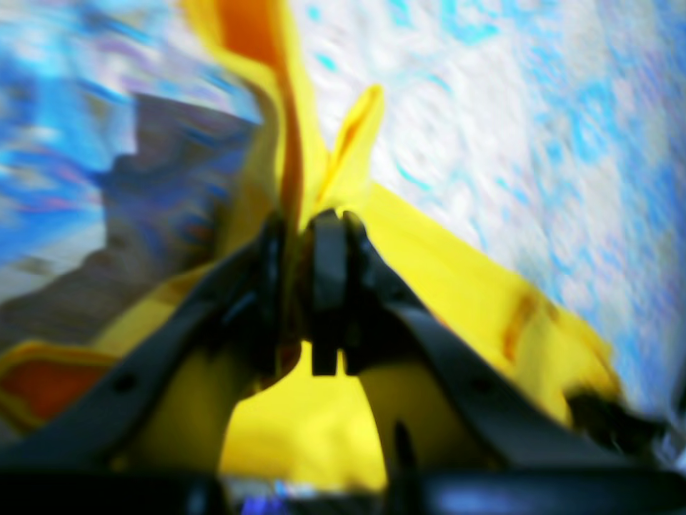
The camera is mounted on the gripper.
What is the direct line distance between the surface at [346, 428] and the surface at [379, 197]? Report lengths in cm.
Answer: My estimate is 16.1 centimeters.
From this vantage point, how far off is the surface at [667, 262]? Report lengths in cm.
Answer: The surface at [667, 262] sits about 64.6 centimeters away.
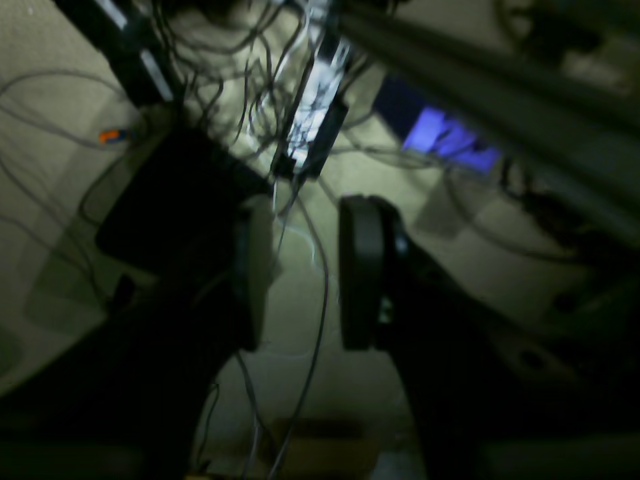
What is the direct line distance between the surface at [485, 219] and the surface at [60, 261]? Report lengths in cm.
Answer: My estimate is 51.9 centimeters.
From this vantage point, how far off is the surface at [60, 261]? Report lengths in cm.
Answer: The surface at [60, 261] sits about 42.7 centimeters away.
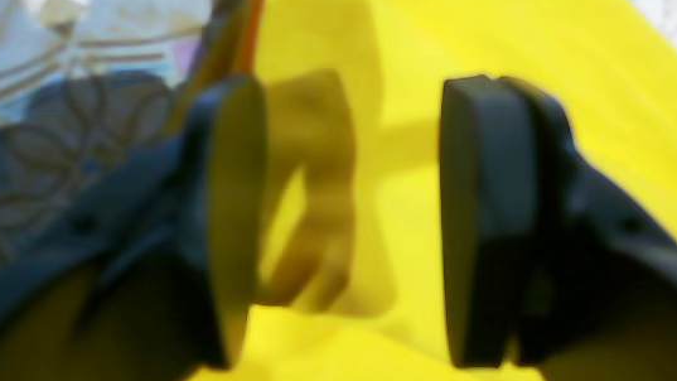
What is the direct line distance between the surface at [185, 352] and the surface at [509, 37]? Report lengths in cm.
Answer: My estimate is 11.6 centimeters.
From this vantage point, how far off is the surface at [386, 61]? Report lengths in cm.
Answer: The surface at [386, 61] sits about 15.5 centimeters away.
